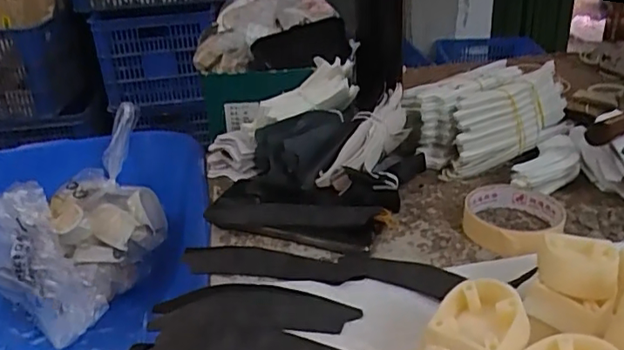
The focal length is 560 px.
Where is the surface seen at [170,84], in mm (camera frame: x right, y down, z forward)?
(-446, -284, 1767)

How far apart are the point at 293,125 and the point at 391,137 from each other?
0.351 ft

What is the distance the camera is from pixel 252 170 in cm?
61.5

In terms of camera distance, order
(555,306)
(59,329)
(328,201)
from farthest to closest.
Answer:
1. (59,329)
2. (328,201)
3. (555,306)

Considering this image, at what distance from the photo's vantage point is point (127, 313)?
809 millimetres

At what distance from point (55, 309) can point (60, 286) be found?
0.030 meters

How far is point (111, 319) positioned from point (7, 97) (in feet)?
4.092

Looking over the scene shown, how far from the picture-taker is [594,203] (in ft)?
1.812

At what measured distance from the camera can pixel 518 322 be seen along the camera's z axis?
1.036 feet

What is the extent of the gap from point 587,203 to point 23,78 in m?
1.684

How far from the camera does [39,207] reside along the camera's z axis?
0.741 metres

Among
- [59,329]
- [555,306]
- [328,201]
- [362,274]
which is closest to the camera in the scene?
[555,306]

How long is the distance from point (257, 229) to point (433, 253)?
15.6cm

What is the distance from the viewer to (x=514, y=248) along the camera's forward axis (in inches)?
18.44

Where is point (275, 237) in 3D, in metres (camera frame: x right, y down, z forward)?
(-0.032, 0.055, 0.497)

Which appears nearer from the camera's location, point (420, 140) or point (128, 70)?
point (420, 140)

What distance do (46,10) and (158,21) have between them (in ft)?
1.382

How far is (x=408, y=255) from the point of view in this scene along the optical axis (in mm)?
482

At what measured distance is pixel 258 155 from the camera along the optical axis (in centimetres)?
60.2

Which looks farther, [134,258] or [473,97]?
[134,258]

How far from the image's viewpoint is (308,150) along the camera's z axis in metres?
0.569

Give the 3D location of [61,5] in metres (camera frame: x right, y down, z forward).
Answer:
(-0.795, -0.538, 1.781)
